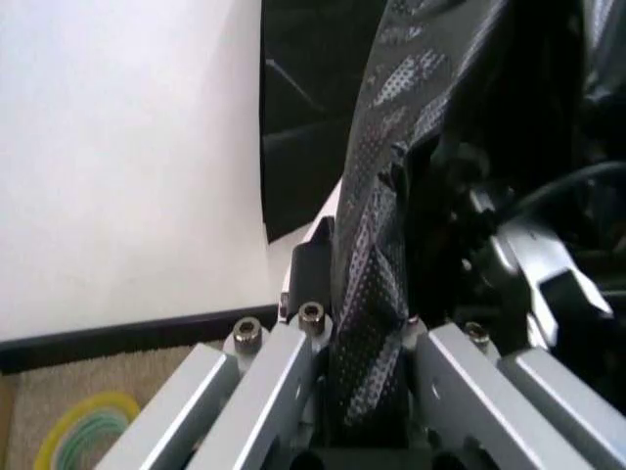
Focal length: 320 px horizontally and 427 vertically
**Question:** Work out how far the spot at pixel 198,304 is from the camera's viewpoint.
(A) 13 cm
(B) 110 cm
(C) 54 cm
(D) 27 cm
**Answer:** C

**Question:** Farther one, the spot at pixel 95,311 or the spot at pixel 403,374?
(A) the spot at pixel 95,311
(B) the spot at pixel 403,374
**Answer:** A

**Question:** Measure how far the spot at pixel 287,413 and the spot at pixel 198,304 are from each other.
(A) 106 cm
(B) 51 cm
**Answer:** B

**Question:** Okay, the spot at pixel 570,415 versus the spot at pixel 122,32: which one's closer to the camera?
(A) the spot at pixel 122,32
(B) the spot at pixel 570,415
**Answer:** B

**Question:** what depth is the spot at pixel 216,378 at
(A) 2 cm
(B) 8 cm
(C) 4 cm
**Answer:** B

